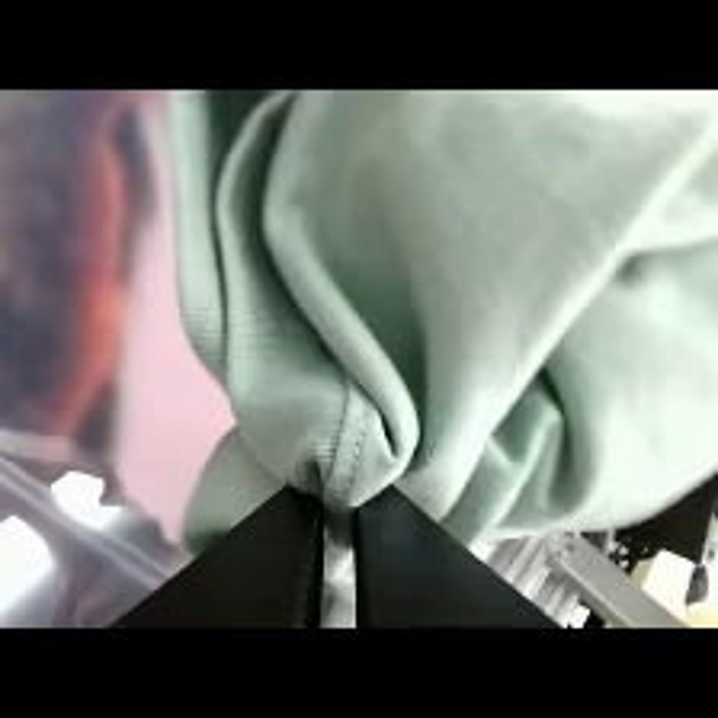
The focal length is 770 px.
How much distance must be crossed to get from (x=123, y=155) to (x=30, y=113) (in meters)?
0.02

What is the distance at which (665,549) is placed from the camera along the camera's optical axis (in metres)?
0.69

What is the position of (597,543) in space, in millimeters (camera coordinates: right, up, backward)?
(224, -147, -655)

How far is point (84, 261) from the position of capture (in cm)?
18.9

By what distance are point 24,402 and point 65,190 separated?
2.05 inches

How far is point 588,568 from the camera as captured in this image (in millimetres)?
541

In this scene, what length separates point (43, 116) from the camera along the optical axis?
169 mm

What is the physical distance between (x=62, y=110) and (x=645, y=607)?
493 millimetres

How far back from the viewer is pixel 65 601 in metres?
0.22

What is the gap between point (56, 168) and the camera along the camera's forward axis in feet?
0.57

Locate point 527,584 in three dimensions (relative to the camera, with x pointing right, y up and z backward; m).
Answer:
(0.136, -0.151, -0.544)

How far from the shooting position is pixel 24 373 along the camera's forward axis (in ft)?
0.61

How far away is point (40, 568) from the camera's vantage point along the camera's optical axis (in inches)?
8.09

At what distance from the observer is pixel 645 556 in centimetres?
72.7

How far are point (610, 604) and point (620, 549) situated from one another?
22.5 cm

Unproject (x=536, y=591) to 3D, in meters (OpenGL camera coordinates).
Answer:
(0.146, -0.159, -0.556)
